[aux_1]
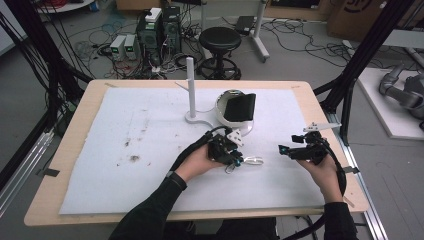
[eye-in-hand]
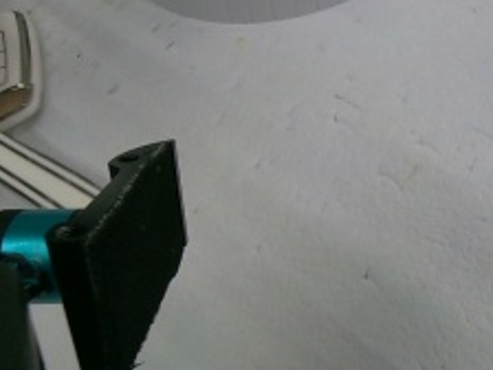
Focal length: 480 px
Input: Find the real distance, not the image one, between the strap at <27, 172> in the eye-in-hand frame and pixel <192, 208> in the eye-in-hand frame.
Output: About 6.1 centimetres.
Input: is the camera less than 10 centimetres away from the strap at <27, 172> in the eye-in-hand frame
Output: No.
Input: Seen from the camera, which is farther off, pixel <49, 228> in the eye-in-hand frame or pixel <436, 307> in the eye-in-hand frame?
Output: Pixel <436, 307> in the eye-in-hand frame.
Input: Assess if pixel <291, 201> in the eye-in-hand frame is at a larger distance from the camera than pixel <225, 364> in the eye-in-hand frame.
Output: Yes.
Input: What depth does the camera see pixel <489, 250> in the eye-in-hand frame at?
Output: About 14.3 centimetres.
